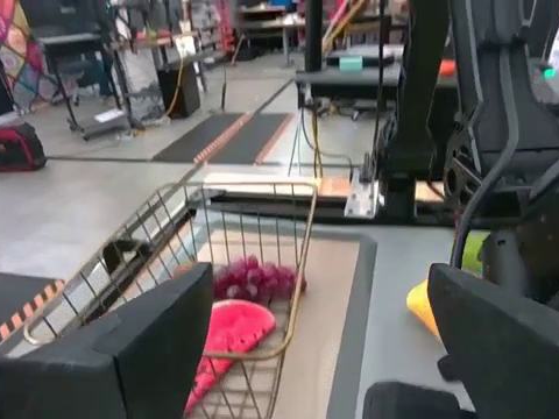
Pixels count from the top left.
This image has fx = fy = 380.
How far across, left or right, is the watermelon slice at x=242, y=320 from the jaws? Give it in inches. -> Left 2.5 inches.
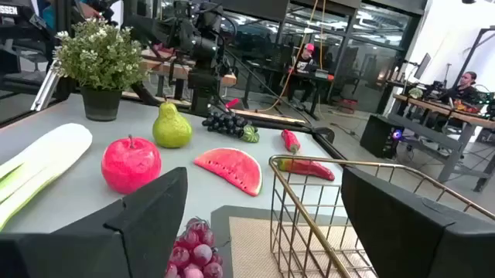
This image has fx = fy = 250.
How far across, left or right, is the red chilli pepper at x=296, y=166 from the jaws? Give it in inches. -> Right 3.7 inches.
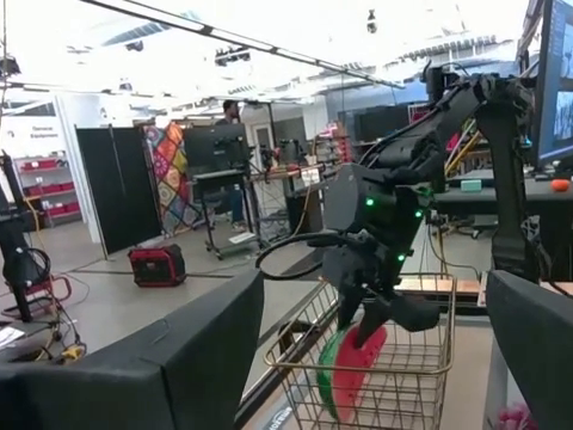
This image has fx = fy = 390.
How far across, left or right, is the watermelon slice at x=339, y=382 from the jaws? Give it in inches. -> Left 0.5 inches.
